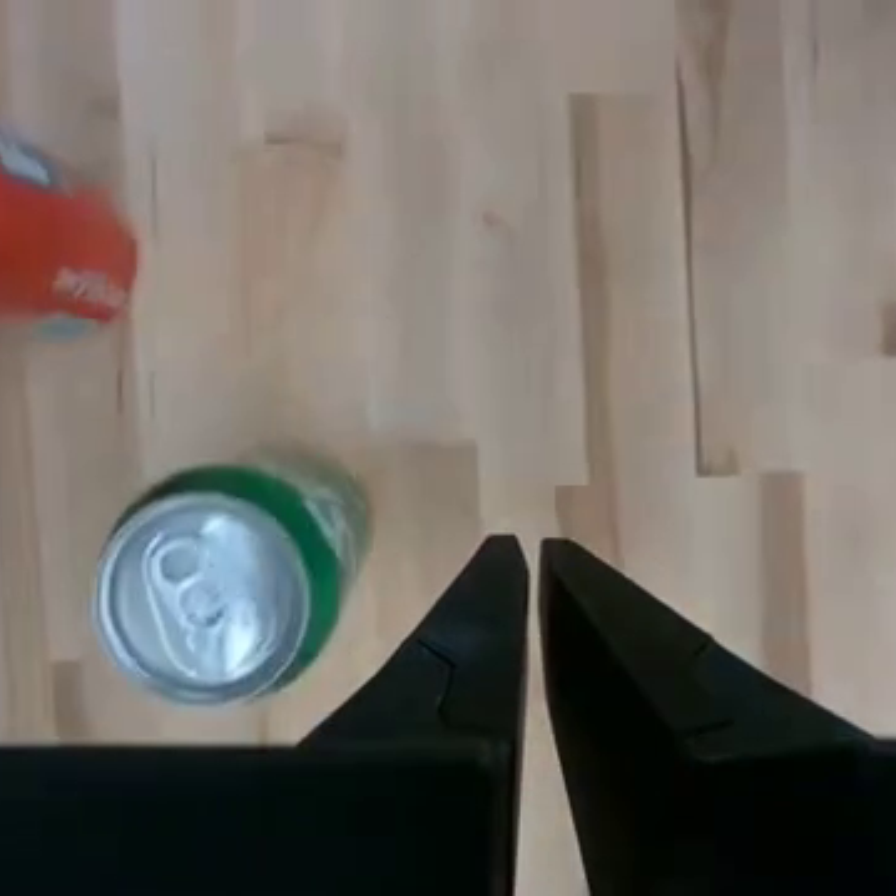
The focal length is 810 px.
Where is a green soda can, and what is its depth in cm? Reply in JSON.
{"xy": [235, 548], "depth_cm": 20.3}
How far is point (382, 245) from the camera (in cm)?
32.1
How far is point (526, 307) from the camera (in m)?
0.323
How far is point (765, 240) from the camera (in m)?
0.324
